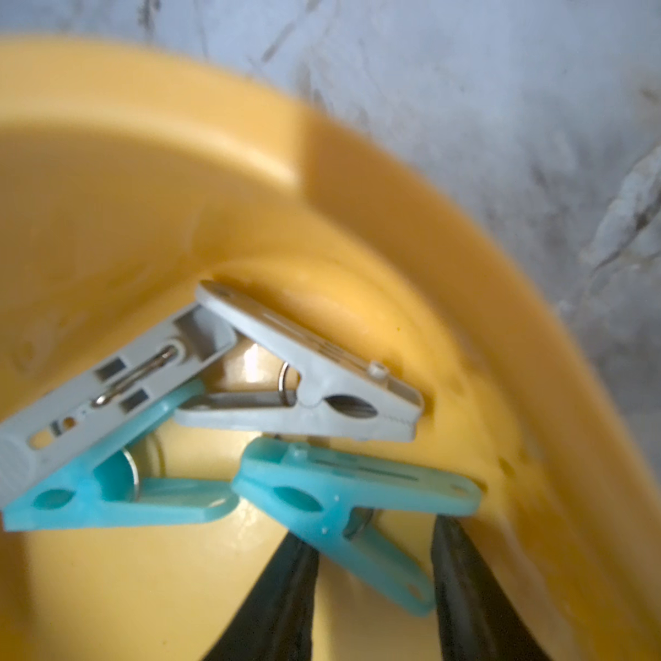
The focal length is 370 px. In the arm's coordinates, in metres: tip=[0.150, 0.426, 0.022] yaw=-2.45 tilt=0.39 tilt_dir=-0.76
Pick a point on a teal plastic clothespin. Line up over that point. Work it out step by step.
Teal plastic clothespin: at (320, 489)
Going straight down, the gripper lands at: (380, 540)
Gap right in the image ~ -0.014 m
Gap up in the image ~ 0.016 m
Image right, in the arm's axes = (cos(yaw), sin(yaw)) = (cos(-2.45), sin(-2.45)) = (-0.770, -0.638)
Image up, in the arm's axes = (-sin(yaw), cos(yaw)) = (0.638, -0.770)
Move = gap right * image right + gap up * image up = -0.014 * (-0.770, -0.638) + 0.016 * (0.638, -0.770) = (0.021, -0.003) m
New position = tip + move = (0.150, 0.426) + (0.021, -0.003) = (0.171, 0.423) m
Distance to move = sqrt(0.021**2 + (-0.003)**2) = 0.021 m
Lined up before moving (within 0.02 m)? 0.021 >= 0.02, so no
